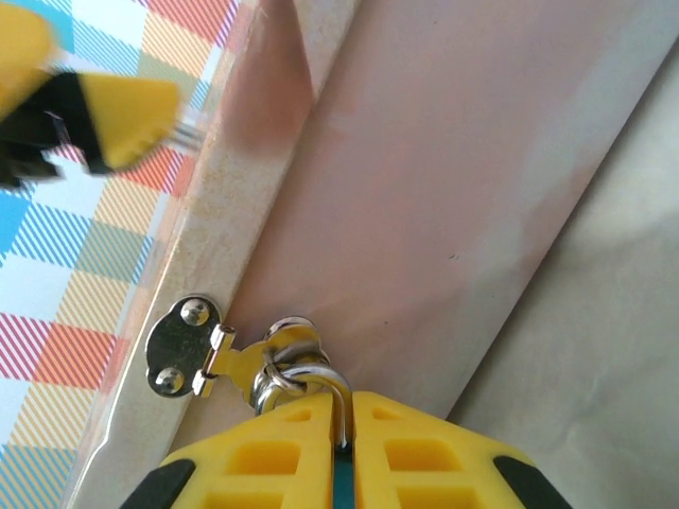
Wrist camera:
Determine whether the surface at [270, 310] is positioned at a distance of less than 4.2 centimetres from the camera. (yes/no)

no

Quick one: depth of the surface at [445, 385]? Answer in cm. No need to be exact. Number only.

12

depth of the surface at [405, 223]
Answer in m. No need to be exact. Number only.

0.10

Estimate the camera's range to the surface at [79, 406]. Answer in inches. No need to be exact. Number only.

25

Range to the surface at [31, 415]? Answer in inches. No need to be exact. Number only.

24

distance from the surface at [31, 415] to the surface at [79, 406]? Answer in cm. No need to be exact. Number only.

6

